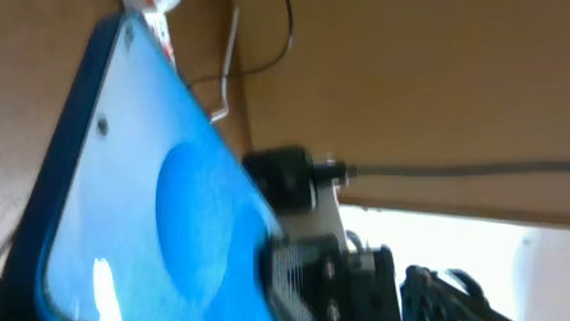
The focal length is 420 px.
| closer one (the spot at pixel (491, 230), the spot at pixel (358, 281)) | the spot at pixel (358, 281) |
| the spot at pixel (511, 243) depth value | 291.3 cm |
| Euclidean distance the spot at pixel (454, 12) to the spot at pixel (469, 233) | 250.8 cm |
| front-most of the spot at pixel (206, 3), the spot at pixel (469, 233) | the spot at pixel (206, 3) |
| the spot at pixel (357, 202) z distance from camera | 100.4 cm |
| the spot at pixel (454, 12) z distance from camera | 75.2 cm |
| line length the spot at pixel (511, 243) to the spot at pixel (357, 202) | 235.3 cm |
